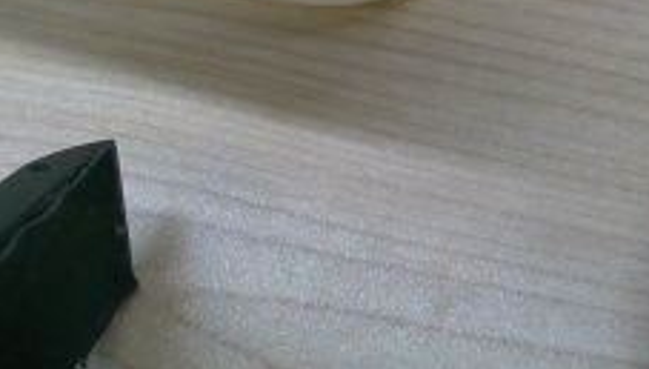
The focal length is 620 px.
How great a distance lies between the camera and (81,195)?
0.08m

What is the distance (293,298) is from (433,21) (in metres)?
0.06

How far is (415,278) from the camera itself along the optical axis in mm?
96

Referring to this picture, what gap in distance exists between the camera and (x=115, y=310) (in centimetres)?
9.4

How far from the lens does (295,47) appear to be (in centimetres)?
11.4

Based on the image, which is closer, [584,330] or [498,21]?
[584,330]

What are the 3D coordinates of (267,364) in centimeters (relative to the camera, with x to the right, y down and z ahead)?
(-0.8, 2.6, 9.4)

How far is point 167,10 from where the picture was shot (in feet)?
0.39

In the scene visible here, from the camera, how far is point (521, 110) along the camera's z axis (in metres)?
0.10

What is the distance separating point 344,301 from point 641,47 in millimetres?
70

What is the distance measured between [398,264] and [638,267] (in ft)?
0.12

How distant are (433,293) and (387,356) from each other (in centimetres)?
1.1

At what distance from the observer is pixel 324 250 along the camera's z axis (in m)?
0.10

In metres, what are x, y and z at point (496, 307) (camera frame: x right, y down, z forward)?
(0.026, 0.018, 0.094)

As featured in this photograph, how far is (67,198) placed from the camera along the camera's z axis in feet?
0.24

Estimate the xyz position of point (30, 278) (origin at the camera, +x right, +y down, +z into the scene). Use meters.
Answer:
(-0.030, 0.010, 0.068)

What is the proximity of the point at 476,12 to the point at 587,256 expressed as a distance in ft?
0.16

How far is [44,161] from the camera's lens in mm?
79

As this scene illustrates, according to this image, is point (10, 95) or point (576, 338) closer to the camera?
point (576, 338)

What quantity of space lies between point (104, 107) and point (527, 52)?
0.250 feet

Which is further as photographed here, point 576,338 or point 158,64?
point 158,64
